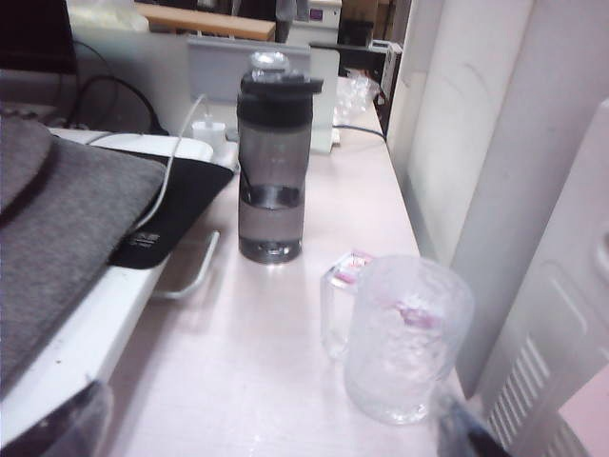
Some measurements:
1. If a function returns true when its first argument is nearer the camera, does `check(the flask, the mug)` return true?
No.
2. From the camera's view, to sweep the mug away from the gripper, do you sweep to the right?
Yes.
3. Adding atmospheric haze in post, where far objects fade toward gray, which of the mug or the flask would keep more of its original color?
The mug.
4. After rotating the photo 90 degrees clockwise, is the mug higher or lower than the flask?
Lower.
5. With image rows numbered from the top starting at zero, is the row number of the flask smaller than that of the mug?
Yes.
